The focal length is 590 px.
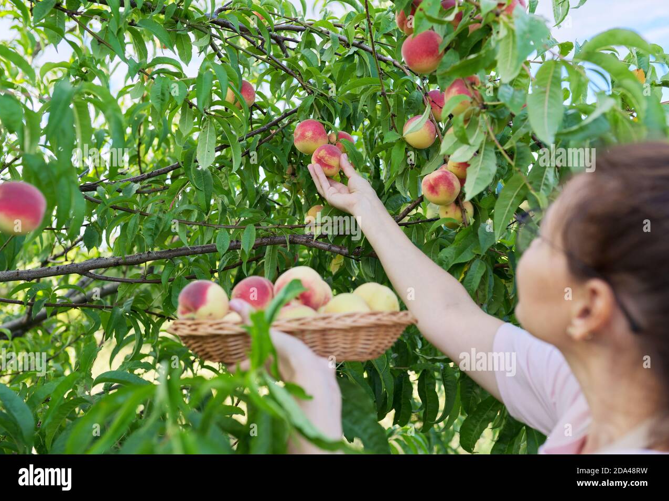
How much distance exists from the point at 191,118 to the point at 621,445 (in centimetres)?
127

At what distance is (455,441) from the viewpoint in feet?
13.1

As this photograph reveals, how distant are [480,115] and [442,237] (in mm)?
507

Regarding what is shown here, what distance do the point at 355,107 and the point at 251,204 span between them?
0.47 m

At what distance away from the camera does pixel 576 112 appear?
110 centimetres

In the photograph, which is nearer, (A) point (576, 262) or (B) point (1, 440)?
(A) point (576, 262)

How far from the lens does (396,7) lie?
54.0 inches

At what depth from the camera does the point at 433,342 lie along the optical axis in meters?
1.23

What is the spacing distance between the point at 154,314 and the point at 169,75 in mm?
779

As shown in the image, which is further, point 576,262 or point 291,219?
point 291,219

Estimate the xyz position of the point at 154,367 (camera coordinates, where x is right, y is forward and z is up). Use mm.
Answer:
(-463, 1513, -302)

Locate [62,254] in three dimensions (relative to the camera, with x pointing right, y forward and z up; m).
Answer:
(-1.02, 2.19, -0.01)

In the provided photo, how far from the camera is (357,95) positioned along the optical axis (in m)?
1.82

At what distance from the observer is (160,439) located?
1.44 metres

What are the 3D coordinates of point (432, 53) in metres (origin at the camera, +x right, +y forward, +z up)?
(0.22, 1.33, 0.45)

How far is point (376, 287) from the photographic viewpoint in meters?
0.99

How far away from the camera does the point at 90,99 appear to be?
92 centimetres

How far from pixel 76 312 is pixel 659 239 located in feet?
9.35

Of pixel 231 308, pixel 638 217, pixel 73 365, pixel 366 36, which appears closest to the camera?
pixel 638 217

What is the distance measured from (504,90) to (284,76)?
3.43 ft

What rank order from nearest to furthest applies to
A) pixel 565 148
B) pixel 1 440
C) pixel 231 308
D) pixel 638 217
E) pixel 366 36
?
pixel 638 217
pixel 231 308
pixel 565 148
pixel 1 440
pixel 366 36

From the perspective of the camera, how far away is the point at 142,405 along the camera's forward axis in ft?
6.68
